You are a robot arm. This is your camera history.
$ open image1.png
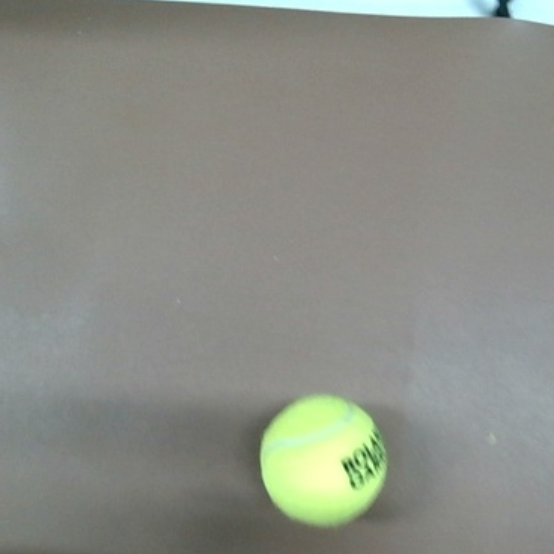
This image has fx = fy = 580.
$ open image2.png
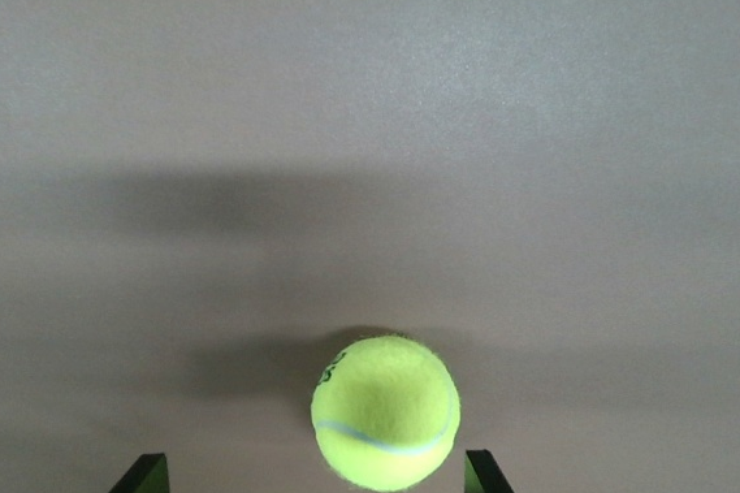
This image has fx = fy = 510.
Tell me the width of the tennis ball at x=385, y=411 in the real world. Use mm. Best guess: 69 mm.
